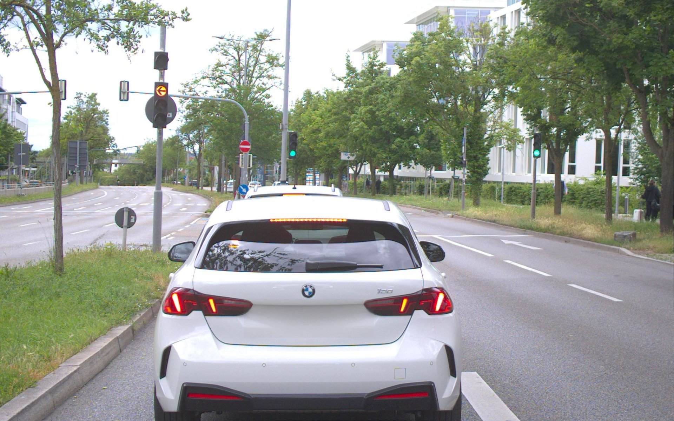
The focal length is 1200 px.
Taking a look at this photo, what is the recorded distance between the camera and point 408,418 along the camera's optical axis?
647cm

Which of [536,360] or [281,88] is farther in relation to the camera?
[281,88]

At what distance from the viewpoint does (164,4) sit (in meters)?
15.9

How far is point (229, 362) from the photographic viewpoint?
6490mm

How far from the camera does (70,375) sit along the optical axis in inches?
348

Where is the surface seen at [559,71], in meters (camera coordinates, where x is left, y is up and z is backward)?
(-7.35, 4.39, -39.31)

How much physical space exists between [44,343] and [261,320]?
420cm

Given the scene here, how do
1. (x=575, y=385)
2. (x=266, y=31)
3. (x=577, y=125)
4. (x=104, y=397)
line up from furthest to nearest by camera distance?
(x=266, y=31)
(x=577, y=125)
(x=575, y=385)
(x=104, y=397)

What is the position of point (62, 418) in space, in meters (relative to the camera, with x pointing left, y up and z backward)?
(1.82, -1.41, -8.03)

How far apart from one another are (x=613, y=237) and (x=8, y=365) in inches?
1023

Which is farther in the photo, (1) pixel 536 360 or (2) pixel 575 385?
(1) pixel 536 360

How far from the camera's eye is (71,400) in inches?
332

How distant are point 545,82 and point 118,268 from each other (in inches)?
926

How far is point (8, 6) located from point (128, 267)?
15.4ft

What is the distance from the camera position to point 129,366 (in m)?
10.4

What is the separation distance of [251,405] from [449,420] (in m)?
1.17

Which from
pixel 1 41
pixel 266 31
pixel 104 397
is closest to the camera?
pixel 104 397

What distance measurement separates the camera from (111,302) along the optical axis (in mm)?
12997

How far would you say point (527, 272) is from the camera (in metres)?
22.2

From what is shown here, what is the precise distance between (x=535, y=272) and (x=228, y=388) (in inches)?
634

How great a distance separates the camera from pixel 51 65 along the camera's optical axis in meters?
15.8

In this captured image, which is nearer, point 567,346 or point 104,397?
point 104,397

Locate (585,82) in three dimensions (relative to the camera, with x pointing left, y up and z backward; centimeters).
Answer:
(-819, 403, -3936)
